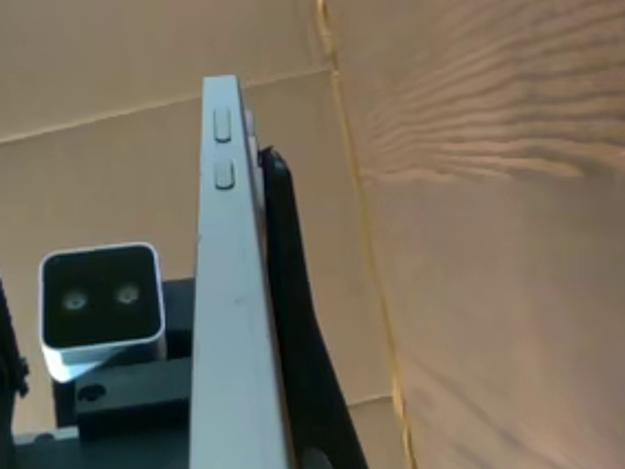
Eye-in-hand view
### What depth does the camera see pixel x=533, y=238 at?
As far as I can tell, pixel x=533, y=238 is 43.7 centimetres from the camera.

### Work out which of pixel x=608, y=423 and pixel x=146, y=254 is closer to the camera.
Comparing pixel x=608, y=423 and pixel x=146, y=254, the smaller distance from the camera belongs to pixel x=146, y=254.

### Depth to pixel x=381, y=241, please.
From the viewpoint of this photo, pixel x=381, y=241 is 79.2 centimetres away.

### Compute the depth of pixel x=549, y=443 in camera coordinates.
The photo places pixel x=549, y=443 at a depth of 48.1 centimetres.

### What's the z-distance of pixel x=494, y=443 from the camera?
The camera is separated from pixel x=494, y=443 by 57.9 centimetres.

